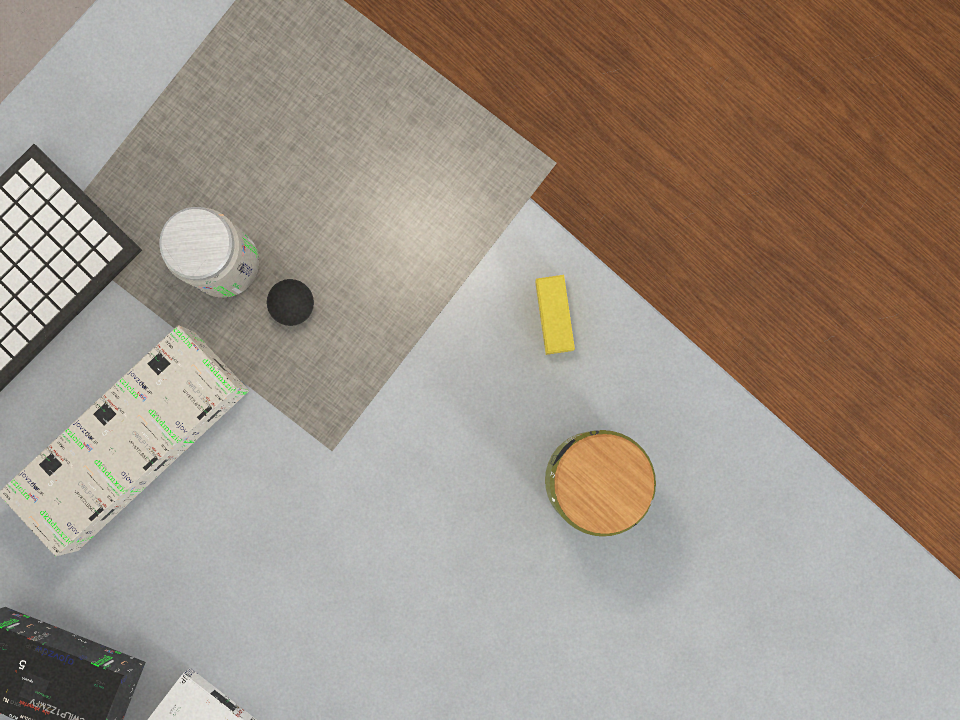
Operator: Before the grasp: does the ball fit within a 0.07 meters grip aperture? Yes or no?
Robot: Yes.
Operator: I want to know how far the box near x=123, y=442 is from the block near x=554, y=314. Answer in a sentence.
Robot: That's roughly 0.37 meters.
Operator: Determine the physical width of the jar near x=209, y=252. Tell me briefly.
Robot: About 0.06 meters, judging by the image.
Operator: What distance separates the box near x=123, y=442 from the camera? Answer in a sentence.
Robot: The camera is 1.20 meters from the box near x=123, y=442.
